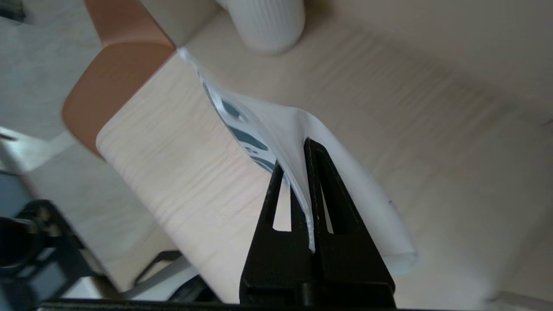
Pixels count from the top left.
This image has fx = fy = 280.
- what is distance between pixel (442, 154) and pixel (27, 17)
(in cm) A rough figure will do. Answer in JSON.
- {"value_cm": 257}
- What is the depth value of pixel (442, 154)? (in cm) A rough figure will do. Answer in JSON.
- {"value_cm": 27}
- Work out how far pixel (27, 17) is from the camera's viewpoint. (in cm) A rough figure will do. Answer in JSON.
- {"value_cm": 184}
